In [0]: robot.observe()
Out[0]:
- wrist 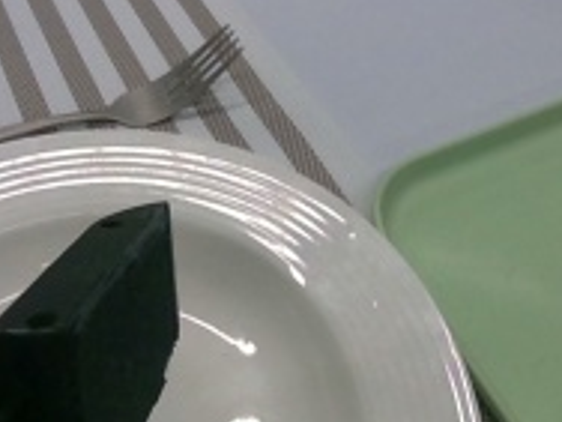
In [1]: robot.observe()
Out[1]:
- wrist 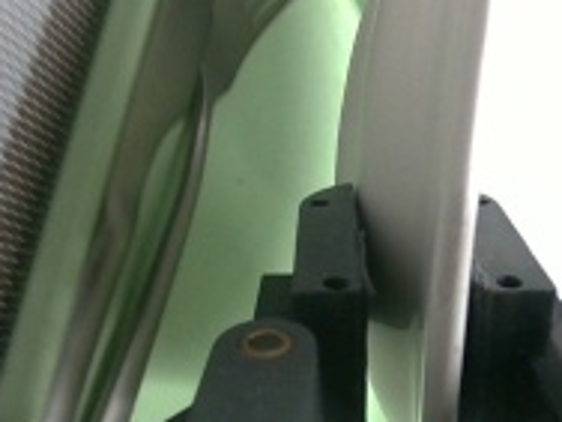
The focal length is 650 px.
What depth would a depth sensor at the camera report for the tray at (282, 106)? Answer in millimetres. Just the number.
210
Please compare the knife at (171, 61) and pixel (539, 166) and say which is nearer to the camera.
knife at (171, 61)
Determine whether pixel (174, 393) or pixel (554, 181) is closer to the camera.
pixel (174, 393)
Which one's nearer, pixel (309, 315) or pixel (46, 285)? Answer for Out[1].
pixel (309, 315)
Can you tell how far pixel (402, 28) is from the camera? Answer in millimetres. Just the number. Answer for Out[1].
93
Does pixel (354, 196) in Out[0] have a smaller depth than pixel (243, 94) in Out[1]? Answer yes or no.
No.
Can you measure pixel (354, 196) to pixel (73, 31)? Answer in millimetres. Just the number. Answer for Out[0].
166
